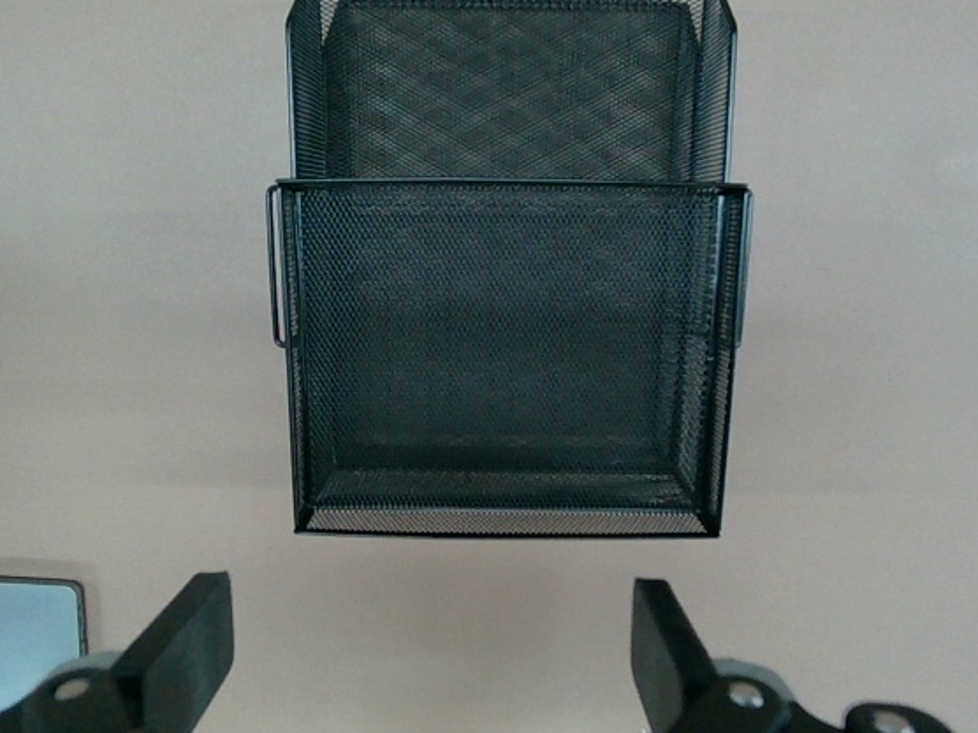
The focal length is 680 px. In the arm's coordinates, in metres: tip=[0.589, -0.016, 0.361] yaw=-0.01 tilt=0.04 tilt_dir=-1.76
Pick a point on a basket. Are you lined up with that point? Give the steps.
Basket: at (507, 225)
Going straight down, the gripper lands at: (467, 348)
Gap right in the picture: about 0.031 m
Gap up in the picture: about 0.092 m
Picture right, in the arm's axes = (cos(yaw), sin(yaw)) = (cos(-0.01), sin(-0.01)) = (1.000, -0.010)
Picture up, in the arm's axes = (-sin(yaw), cos(yaw)) = (0.010, 1.000)
Move = gap right * picture right + gap up * picture up = 0.031 * (1.000, -0.010) + 0.092 * (0.010, 1.000) = (0.032, 0.092) m
Target = tip + move = (0.589, -0.016) + (0.032, 0.092) = (0.621, 0.076) m
Length of the move = sqrt(0.032^2 + 0.092^2) = 0.097 m
Lined up (within 0.02 m)? 0.097 >= 0.02, so no
